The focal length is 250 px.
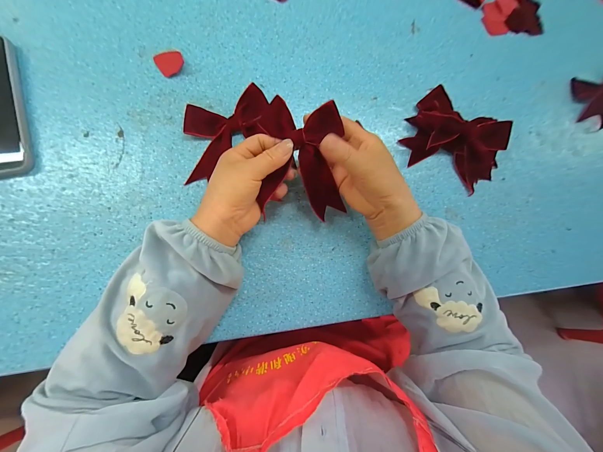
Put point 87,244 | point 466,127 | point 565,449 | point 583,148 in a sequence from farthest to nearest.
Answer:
point 583,148
point 466,127
point 87,244
point 565,449

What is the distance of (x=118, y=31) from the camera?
1.074 feet

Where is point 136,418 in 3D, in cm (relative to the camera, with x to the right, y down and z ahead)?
(-14.1, 16.5, 21.8)

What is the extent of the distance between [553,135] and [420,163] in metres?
0.226

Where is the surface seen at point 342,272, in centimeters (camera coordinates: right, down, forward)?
(5.3, 6.1, 33.2)

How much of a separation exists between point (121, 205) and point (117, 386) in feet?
0.637

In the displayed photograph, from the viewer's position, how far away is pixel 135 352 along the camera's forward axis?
0.226 metres

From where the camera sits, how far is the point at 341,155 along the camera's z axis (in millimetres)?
243

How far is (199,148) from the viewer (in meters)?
0.326

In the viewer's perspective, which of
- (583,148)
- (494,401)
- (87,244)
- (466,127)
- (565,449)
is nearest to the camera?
(565,449)

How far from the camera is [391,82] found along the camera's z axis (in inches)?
14.62

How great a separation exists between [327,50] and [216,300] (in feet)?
1.201

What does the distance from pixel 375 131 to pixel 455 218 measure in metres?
0.167

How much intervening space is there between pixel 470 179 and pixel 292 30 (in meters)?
0.332

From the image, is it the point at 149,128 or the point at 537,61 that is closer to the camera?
the point at 149,128

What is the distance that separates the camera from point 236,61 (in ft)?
1.131

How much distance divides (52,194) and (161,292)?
0.207 metres

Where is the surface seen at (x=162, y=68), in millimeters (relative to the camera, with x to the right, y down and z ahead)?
(-180, -203, 328)

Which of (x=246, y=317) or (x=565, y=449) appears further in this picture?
(x=246, y=317)

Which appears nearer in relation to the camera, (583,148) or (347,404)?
(347,404)

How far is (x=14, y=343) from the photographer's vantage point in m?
0.278

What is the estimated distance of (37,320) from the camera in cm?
28.4

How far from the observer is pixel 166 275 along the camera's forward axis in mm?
229
